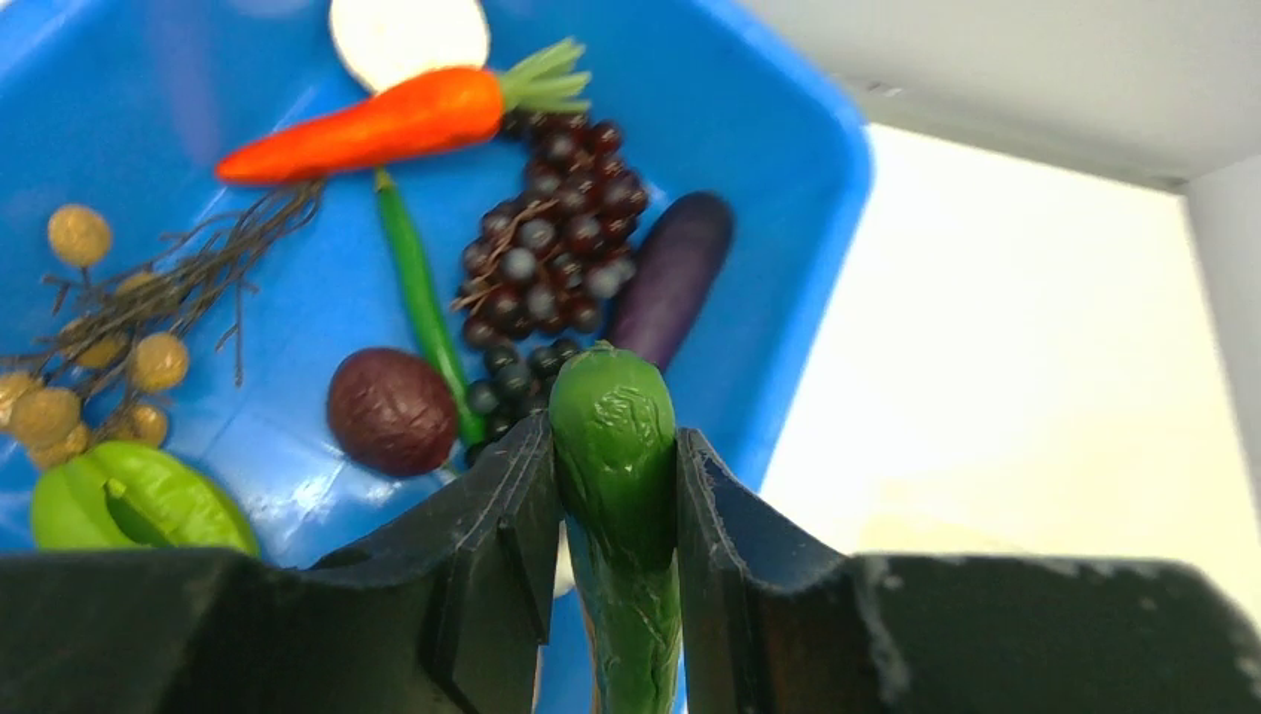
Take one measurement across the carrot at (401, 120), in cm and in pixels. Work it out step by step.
Physical span ≈ 18.8 cm
Edge pixels: (217, 166), (588, 74)
Span in pixels = √((588 - 217)² + (166 - 74)²) = 382 px
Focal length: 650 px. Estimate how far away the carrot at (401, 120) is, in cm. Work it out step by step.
Depth = focal length · physical span / span in pixels = 650 · 18.8 / 382 = 32.0 cm
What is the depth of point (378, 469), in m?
0.293
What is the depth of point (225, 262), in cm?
30.0
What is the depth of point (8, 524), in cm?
26.0
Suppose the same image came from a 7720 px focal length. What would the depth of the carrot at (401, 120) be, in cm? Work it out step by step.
Depth = focal length · physical span / span in pixels = 7720 · 18.8 / 382 = 379.9 cm
